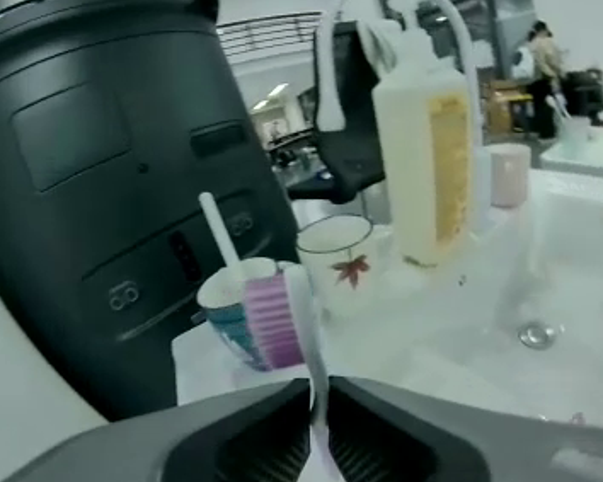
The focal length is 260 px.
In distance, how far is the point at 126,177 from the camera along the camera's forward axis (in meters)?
0.34

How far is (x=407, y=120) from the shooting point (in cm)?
23.0

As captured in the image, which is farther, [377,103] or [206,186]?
[206,186]

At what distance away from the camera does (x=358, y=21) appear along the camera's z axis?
26.79 inches

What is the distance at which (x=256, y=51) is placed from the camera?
497.6 centimetres

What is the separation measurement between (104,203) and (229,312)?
0.942 feet

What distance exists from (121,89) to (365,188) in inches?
32.77

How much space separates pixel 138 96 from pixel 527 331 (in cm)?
70.4

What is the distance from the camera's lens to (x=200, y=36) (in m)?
0.40

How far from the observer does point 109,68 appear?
0.981 ft

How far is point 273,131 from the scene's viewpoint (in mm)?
5721

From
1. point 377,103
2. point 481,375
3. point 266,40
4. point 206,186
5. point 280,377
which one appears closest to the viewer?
point 280,377

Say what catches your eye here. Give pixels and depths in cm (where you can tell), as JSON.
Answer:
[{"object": "toothbrush", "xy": [288, 315]}, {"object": "blue cup", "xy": [227, 319], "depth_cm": 19.6}, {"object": "white stick", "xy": [220, 225], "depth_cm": 25.7}]

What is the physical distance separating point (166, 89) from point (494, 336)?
0.66 m

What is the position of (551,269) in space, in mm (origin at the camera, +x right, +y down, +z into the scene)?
(465, 51, 357)

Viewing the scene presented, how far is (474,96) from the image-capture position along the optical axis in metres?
0.28

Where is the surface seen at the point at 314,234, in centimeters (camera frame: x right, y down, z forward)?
(1.3, -0.7, 25.9)

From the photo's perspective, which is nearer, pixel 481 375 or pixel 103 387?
pixel 481 375
